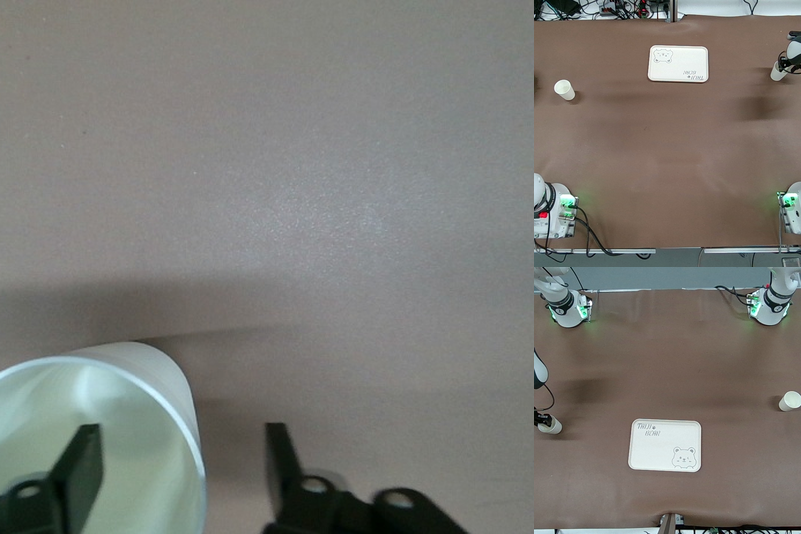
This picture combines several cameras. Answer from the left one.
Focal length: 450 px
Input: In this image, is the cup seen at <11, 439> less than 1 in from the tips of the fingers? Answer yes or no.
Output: no
